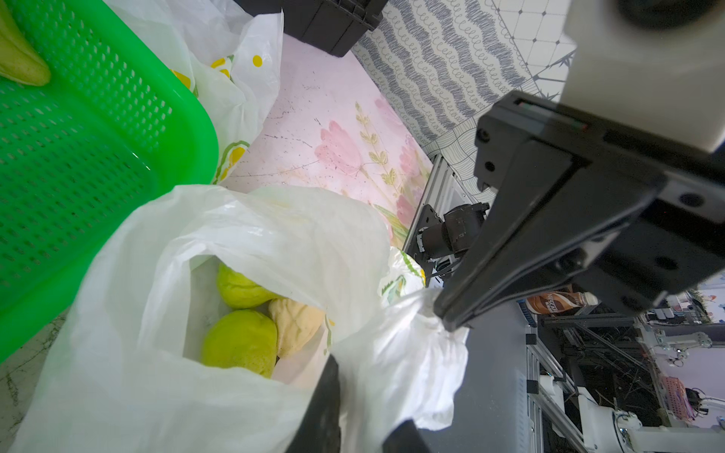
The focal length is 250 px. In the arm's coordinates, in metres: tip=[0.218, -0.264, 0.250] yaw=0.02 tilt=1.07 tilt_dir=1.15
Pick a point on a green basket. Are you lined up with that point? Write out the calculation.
Green basket: at (109, 136)
Where the gripper would land, going straight down: (357, 364)
Gap right in the picture ≈ -0.143 m
Gap up in the picture ≈ 0.187 m
Picture right, in the arm's axes = (cos(yaw), sin(yaw)) = (cos(0.02), sin(0.02)) = (1.000, 0.020)
Picture up, in the arm's axes = (-sin(yaw), cos(yaw)) = (-0.020, 1.000)
Move = gap right · picture right + gap up · picture up = -0.143 · (1.000, 0.020) + 0.187 · (-0.020, 1.000) = (-0.147, 0.184) m
New position = tip + move = (0.218, -0.264) + (-0.147, 0.184) = (0.071, -0.080) m
Distance to move = √((-0.147)² + 0.184²) = 0.236 m
Lined up (within 0.02 m)? 0.236 ≥ 0.02, so no
